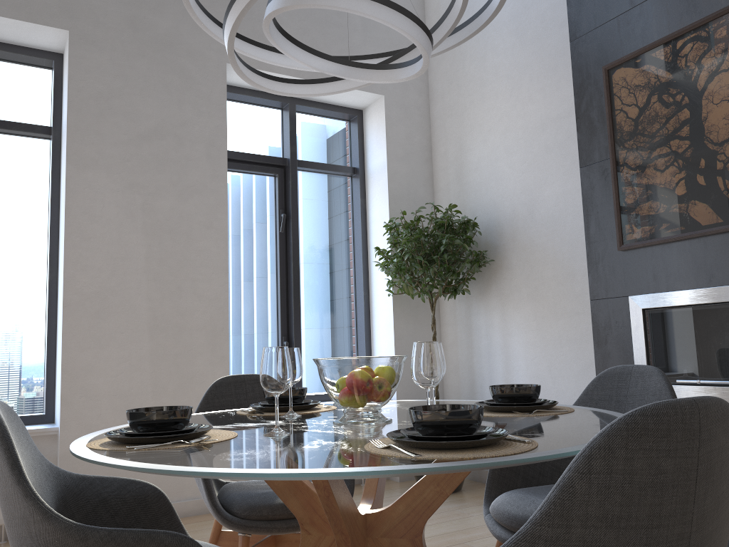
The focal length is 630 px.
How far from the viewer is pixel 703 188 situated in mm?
2868

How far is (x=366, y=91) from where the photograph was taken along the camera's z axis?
4.98 m

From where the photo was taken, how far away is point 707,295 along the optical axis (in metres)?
2.85

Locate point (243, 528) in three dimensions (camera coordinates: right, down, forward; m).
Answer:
(-0.41, 0.86, 2.13)

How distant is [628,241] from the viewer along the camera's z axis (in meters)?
3.20

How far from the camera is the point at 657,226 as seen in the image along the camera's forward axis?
3060 mm

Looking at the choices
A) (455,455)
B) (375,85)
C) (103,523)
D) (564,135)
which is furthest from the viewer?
(375,85)

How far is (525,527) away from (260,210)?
4.27m

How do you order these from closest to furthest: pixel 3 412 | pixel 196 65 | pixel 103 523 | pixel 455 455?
pixel 455 455 → pixel 3 412 → pixel 103 523 → pixel 196 65

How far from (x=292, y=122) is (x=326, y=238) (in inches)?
37.8

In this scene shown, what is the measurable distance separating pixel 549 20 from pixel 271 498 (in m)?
3.49

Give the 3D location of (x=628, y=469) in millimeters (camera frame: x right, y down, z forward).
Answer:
(354, 261, 844)

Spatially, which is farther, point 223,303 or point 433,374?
point 223,303

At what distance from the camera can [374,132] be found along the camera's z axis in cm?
517

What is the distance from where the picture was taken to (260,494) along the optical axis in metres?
2.24

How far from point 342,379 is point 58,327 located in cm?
280

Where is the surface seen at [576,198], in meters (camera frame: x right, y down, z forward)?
(1.31, -0.47, 3.92)

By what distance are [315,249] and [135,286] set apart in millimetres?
1588

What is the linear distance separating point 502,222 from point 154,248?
7.78 feet

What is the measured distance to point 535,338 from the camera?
4176mm

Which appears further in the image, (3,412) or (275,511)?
(275,511)

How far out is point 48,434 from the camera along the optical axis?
370cm

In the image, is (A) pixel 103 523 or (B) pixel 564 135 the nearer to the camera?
(A) pixel 103 523
